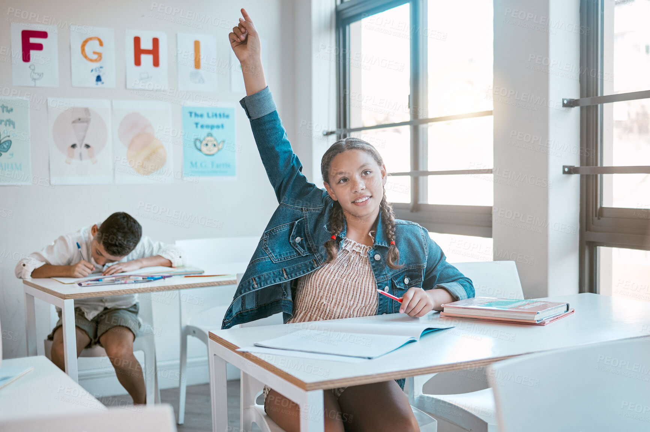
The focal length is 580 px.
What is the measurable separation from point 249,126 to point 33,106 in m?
1.24

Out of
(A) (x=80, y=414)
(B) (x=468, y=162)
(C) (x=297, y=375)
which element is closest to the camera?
(A) (x=80, y=414)

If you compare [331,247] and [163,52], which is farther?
[163,52]

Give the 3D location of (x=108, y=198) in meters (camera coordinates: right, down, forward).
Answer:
(-1.25, -0.10, 3.37)

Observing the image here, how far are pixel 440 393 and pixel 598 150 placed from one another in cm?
119

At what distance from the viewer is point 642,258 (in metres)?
2.01

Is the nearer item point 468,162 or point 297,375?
point 297,375

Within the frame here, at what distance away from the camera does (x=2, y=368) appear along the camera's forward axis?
1278 mm

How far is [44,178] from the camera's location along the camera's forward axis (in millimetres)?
3219

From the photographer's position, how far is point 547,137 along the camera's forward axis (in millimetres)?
2137

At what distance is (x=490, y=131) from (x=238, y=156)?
1.69 meters

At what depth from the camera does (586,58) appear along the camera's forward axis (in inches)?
86.0

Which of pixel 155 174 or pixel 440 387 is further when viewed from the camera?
pixel 155 174

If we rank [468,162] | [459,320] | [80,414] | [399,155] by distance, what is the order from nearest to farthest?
[80,414] → [459,320] → [468,162] → [399,155]

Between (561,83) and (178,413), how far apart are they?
7.91 feet

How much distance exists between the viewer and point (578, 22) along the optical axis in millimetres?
2197

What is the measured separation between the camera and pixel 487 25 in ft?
8.69

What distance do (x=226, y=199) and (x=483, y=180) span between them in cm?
170

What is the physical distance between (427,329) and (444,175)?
5.38 feet

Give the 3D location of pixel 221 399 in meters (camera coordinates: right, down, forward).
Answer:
(-0.25, 0.45, 1.43)

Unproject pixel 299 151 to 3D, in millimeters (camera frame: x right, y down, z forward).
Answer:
(-170, -431, 3902)

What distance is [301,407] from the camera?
3.40 feet

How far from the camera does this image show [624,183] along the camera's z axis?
6.84 feet
